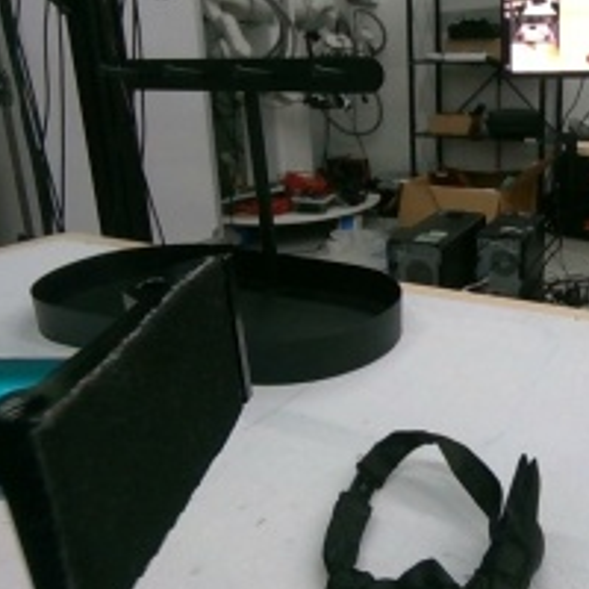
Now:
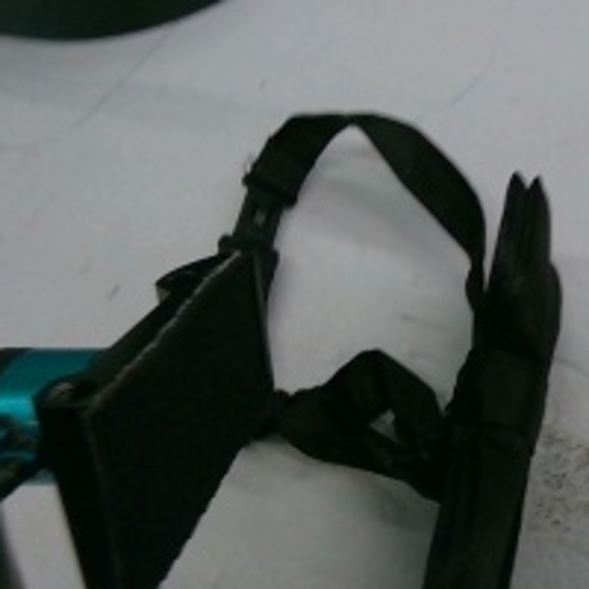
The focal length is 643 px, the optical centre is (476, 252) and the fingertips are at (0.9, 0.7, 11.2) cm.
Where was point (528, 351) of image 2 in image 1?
[523, 546]
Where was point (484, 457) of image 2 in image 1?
out of view
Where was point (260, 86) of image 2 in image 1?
[365, 422]
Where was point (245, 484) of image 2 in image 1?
out of view
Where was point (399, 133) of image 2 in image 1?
[455, 446]
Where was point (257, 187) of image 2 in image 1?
[363, 471]
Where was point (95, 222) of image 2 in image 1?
[252, 483]
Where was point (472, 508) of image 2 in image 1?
out of view
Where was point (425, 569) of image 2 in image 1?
out of view
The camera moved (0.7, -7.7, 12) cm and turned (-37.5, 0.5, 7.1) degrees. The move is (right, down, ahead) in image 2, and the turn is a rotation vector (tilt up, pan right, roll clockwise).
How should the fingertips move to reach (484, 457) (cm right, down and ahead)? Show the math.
Match in image 1: out of view, so can't triangulate
Depth by eye ~ 12.7 cm
Right of the camera = (x - centre x) * depth / focal length = (484 - 476) * 12.7 / 643 = 0.2 cm
Down from the camera = (y - centre y) * depth / focal length = (457 - 252) * 12.7 / 643 = 4.0 cm
From the fingertips = (right, down, depth) - fingertips = (0.2, 4.0, 12.7) - (0.9, 0.7, 11.2) = (-0.7, 3.3, 1.5) cm
If I closed now, would that point be between the fingertips? no
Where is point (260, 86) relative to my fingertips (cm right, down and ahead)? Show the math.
Match in image 1: (365, 422)
Lens distortion: small
With the camera's turn undone = (365, 422) rotated by (37.5, -0.5, -7.1) degrees = (349, -2)
Parallax in x = 349 - 260 = 89 px
Pixels from centre = 349 - 476 = -127 px
Depth = (focal length * move right - pixels from centre * move ahead) / parallax = (643 * 0.7 - (-127) * 12) / 89 = (450.1 - (-1524)) / 89 = 1974.1 / 89 = 22.2 cm
Right of the camera = (x - centre x) * depth / focal length = (260 - 476) * 22.2 / 643 = -7.5 cm
Down from the camera = (y - centre y) * depth / focal length = (86 - 252) * 22.2 / 643 = -5.7 cm
From the fingertips = (right, down, depth) - fingertips = (-7.5, -5.7, 22.2) - (0.9, 0.7, 11.2) = (-8.4, -6.4, 11.0) cm
If I closed now, would that point be between the fingertips? no
